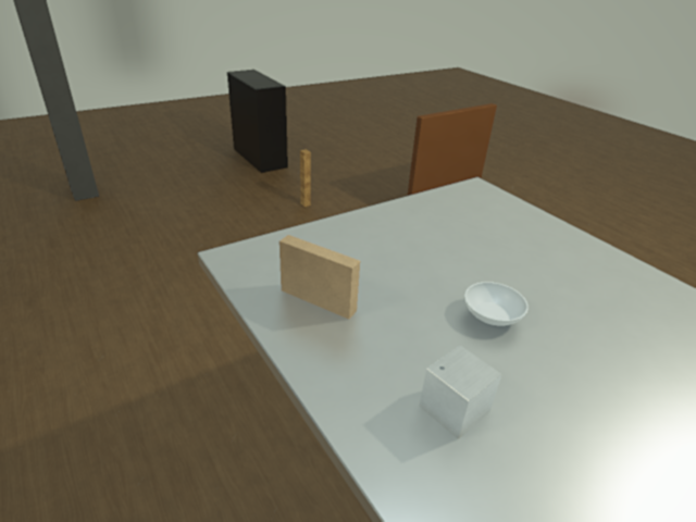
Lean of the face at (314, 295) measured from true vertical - 0°
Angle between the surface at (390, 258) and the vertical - 90°
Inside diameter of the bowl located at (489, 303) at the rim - 10.3 centimetres
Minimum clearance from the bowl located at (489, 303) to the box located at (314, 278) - 18.9 centimetres
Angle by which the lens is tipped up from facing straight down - 56°
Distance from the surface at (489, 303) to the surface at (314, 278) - 32.4 centimetres
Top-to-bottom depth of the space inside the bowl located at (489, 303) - 2.9 centimetres
